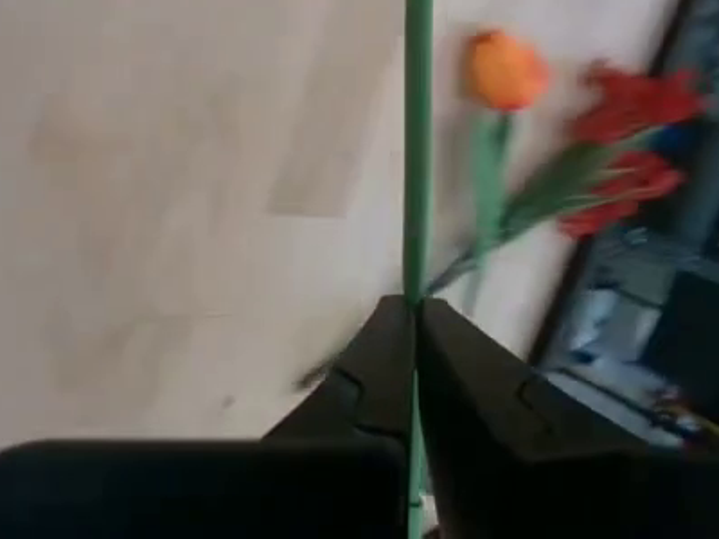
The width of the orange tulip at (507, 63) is 1.6 in.
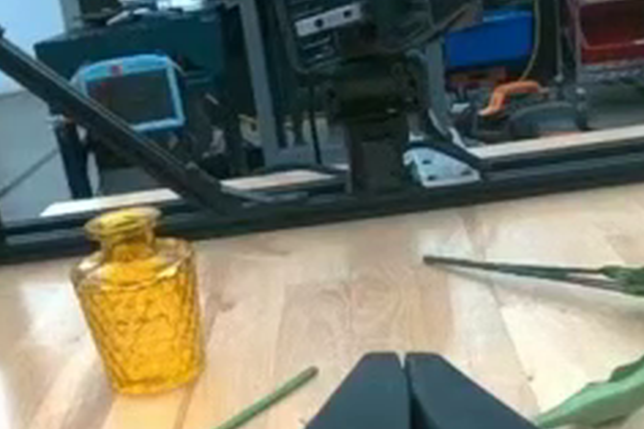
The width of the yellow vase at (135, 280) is 2.5 in.
